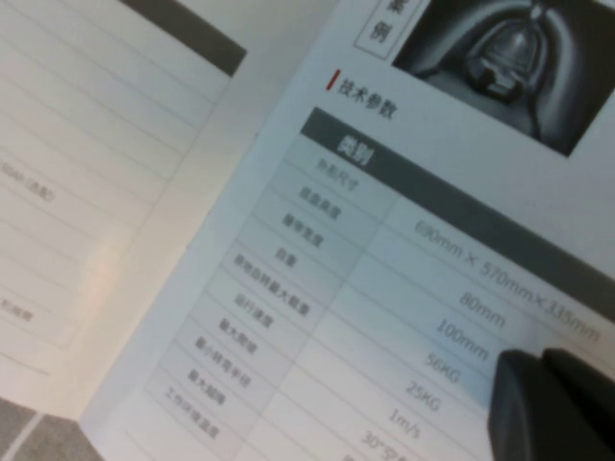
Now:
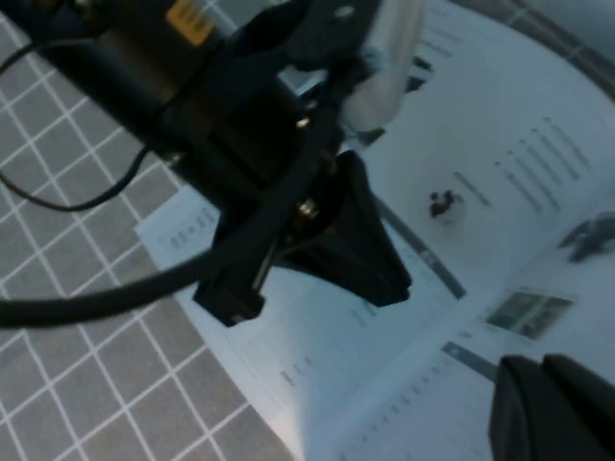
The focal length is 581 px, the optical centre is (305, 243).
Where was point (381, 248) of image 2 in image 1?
out of view
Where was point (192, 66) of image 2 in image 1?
moved
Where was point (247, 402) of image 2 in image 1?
out of view
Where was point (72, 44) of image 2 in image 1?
moved
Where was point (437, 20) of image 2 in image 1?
out of view
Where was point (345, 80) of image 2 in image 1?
moved
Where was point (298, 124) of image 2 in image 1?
out of view
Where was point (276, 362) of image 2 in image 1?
out of view
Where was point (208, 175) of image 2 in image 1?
moved
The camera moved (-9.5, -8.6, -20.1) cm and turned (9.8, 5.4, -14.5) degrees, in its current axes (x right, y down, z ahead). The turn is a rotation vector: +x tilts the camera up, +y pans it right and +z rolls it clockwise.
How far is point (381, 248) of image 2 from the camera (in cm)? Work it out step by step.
Same point in image 1: out of view, so can't triangulate
Depth by eye ≈ 24.6 cm
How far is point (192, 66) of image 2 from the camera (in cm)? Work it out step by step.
Same point in image 1: it moved, so can't triangulate
Depth by eye ≈ 19.1 cm
